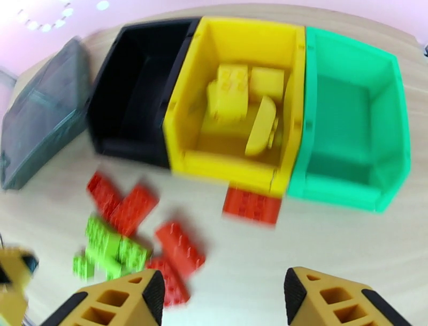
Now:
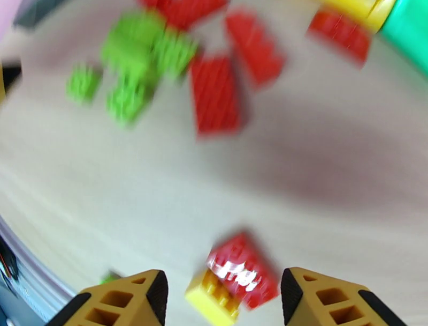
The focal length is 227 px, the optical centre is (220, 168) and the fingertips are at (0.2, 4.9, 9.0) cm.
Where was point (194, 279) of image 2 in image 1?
out of view
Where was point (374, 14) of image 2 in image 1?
[274, 186]
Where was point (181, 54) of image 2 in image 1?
[138, 261]
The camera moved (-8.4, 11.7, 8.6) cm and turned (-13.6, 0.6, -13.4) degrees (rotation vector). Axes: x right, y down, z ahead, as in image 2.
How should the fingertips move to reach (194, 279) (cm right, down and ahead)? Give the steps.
In image 1: out of view, so can't triangulate
Estimated depth ≈ 18.1 cm
Right of the camera ≈ -2.3 cm
Down from the camera ≈ 9.8 cm
Offset = (right, down, depth) - fingertips = (-2.3, 9.8, 18.1) - (0.2, 4.9, 9.0) = (-2.5, 4.9, 9.1) cm
Between the fingers? no
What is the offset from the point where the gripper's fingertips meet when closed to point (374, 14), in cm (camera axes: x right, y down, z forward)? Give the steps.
In image 1: (274, 186)
Lens distortion: too large to triangulate
Estimated depth ≈ 12.1 cm
Right of the camera ≈ 13.8 cm
Down from the camera ≈ -13.7 cm
Offset = (right, down, depth) - fingertips = (13.8, -13.7, 12.1) - (0.2, 4.9, 9.0) = (13.6, -18.6, 3.1) cm
Between the fingers? no
